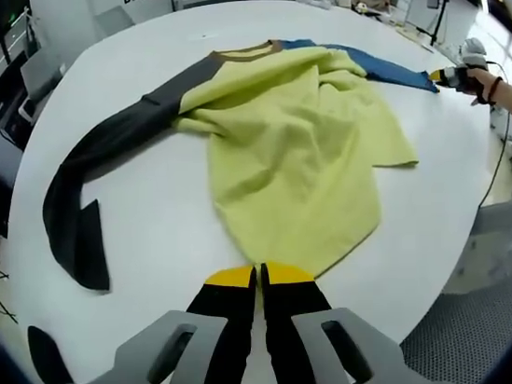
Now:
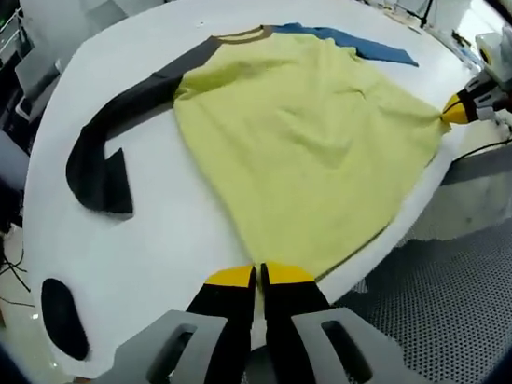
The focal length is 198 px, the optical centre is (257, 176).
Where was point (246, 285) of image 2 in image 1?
on the gripper
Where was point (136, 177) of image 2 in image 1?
[113, 242]
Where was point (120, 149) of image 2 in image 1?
[95, 200]
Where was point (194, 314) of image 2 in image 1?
on the gripper
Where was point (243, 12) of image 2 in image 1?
[253, 26]
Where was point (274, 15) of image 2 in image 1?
[284, 29]
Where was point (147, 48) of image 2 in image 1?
[143, 62]
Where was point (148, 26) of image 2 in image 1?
[149, 37]
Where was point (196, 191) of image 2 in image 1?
[183, 276]
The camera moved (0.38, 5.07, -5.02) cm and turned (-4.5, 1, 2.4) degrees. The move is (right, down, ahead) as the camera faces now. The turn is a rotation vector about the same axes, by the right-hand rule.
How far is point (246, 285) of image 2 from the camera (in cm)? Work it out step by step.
Same point in image 1: it moves with the camera, so can't triangulate
Depth: about 8.4 cm
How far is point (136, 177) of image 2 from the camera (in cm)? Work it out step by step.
Same point in image 1: (113, 242)
Lens distortion: too large to triangulate
Depth: about 18.4 cm
